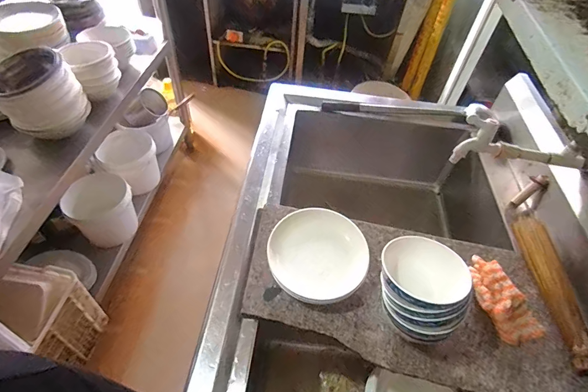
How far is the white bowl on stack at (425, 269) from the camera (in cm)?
49.6
